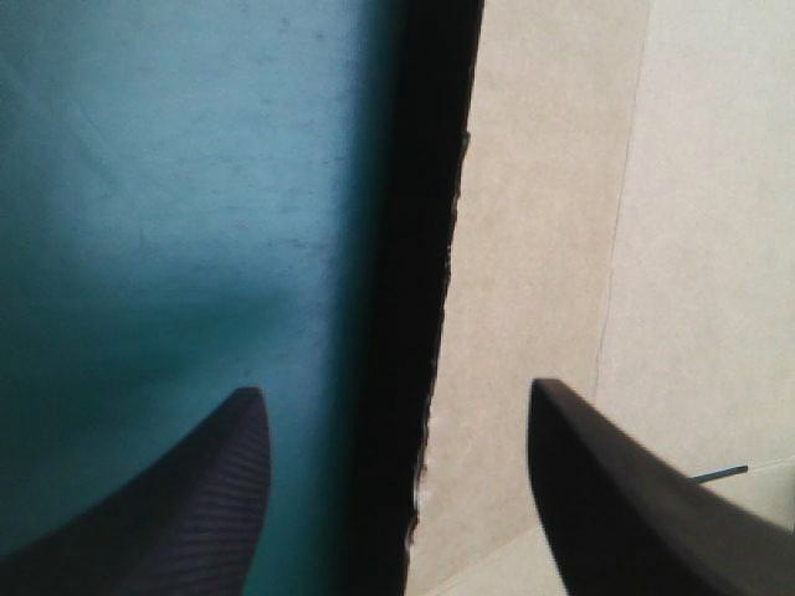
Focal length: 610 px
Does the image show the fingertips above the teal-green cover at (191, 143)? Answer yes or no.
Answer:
No.
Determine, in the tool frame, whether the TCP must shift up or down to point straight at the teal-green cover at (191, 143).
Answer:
Up.
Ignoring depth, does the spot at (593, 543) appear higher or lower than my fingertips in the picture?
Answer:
Lower.
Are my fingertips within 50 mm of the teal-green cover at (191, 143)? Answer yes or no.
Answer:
No.
